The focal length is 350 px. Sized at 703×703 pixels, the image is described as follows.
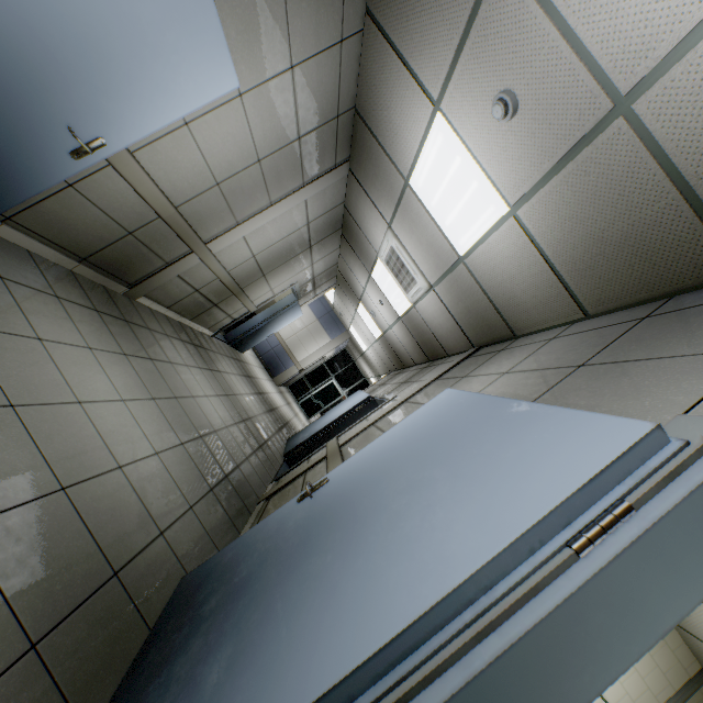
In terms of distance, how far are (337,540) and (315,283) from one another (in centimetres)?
787

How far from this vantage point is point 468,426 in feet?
5.34

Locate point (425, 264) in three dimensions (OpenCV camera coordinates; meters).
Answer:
(0.94, -1.10, 4.43)

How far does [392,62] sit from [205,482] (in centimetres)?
394

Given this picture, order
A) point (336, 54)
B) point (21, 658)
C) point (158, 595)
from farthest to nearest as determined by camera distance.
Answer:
1. point (336, 54)
2. point (158, 595)
3. point (21, 658)

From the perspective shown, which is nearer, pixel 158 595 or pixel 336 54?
pixel 158 595

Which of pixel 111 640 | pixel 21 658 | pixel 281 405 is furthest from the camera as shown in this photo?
pixel 281 405

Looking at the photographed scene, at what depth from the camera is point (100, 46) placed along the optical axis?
1.84 meters

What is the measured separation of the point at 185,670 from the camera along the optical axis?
1223 millimetres

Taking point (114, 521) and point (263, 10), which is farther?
point (263, 10)

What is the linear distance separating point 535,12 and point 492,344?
9.79 ft

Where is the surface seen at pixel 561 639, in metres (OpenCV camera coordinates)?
(0.46, 0.63, 0.76)

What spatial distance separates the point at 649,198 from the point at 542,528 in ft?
6.14

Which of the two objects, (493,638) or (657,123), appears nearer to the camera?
(493,638)

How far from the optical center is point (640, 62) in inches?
60.4

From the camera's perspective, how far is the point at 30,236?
280 cm

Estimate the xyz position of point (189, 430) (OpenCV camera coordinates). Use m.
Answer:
(-1.65, 0.80, 3.59)

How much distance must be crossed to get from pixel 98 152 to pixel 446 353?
4796mm

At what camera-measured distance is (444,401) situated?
215 centimetres

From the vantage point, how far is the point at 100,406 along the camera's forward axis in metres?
2.46

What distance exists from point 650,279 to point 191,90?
3088 millimetres

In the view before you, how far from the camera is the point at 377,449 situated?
2.09 m

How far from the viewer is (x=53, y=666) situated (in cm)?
127
